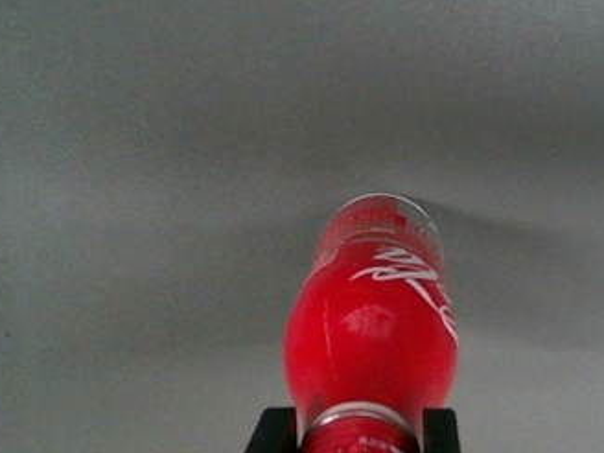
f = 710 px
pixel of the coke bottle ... (369, 325)
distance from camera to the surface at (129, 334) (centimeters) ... 33
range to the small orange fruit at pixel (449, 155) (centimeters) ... not in frame
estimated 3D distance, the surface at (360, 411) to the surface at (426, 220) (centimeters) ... 16
